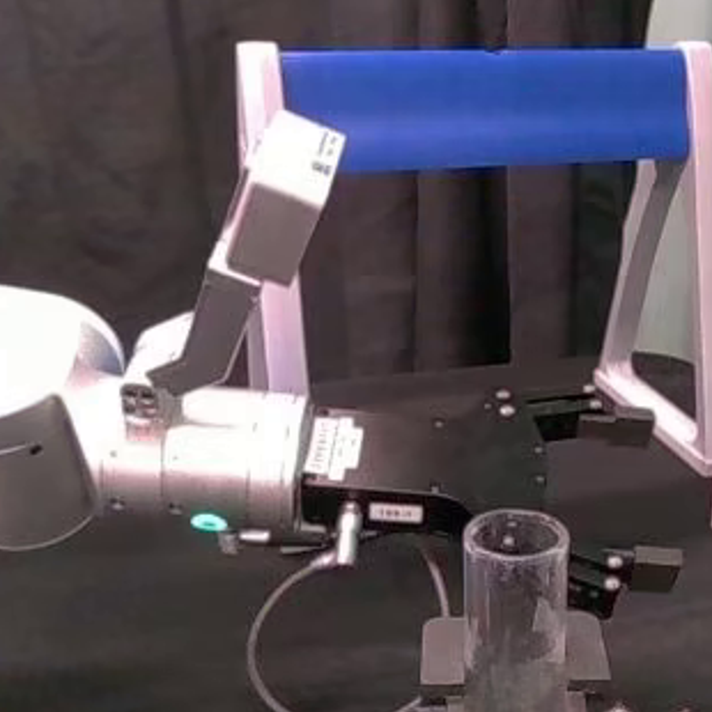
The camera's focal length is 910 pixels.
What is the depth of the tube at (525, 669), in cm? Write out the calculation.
Physical size ≈ 1.6 cm
Opposite edges: (467, 669), (563, 669)
Apparent size = 563 - 467 = 96 px
Depth = focal length · physical size / apparent size = 910 · 1.6 / 96 = 15.2 cm
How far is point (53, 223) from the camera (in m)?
1.146
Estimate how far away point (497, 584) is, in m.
0.144
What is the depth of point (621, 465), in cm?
62.5
